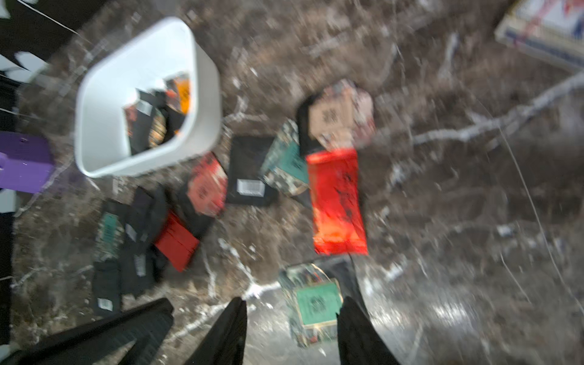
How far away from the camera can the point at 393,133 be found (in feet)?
0.696

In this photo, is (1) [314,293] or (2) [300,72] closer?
(1) [314,293]

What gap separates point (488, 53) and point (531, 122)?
7.0 cm

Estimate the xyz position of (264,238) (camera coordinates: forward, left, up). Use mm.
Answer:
(255, 30, -60)

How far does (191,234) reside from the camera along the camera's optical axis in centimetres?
28.5

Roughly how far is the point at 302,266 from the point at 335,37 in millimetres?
257

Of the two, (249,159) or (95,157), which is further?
(95,157)

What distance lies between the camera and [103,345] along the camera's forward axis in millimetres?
129

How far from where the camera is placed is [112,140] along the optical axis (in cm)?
35.6

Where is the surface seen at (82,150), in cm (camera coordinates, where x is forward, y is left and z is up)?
(31.8, 32.1, 5.3)

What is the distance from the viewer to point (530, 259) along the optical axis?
16.7 centimetres

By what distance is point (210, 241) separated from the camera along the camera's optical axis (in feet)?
0.932

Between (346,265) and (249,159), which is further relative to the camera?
(249,159)

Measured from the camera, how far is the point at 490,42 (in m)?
0.190

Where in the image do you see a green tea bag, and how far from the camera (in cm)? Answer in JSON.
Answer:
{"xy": [317, 304], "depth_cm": 22.1}

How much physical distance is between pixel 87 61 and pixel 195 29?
315 millimetres

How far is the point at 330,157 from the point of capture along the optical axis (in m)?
0.221

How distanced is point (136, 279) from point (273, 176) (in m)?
0.270
